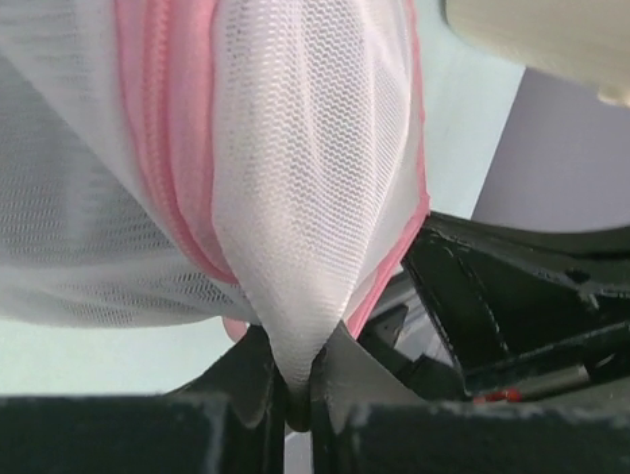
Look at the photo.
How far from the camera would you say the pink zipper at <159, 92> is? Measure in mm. approx. 108 millimetres
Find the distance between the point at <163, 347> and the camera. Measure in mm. approx. 362 millimetres
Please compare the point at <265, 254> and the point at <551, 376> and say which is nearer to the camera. the point at <265, 254>
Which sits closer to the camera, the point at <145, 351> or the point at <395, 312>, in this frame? the point at <145, 351>
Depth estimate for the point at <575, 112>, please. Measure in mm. approx. 679 millimetres
